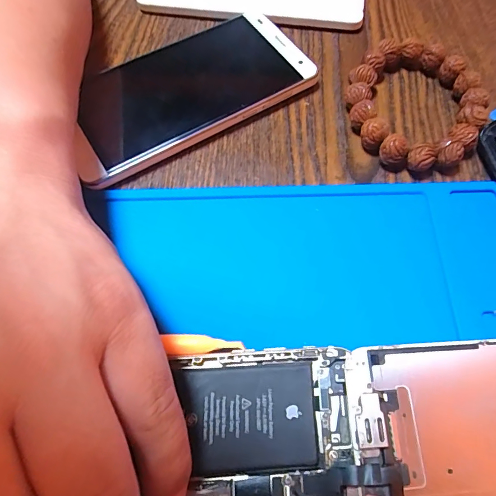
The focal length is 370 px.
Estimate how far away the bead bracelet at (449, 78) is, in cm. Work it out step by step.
Opposite edges: (345, 105), (489, 105)
Actual size across the view: about 8.1 cm
Size in the image = 489 - 345 = 144 px
Depth = focal length * actual size / size in the image = 370 * 8.1 / 144 = 20.8 cm
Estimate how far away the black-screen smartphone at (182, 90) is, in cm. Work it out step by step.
Opposite edges: (77, 171), (309, 58)
Actual size across the view: about 14.8 cm
Size in the image = sqrt((309 - 77)^2 + (171 - 58)^2) = 258 px
Depth = focal length * actual size / size in the image = 370 * 14.8 / 258 = 21.2 cm
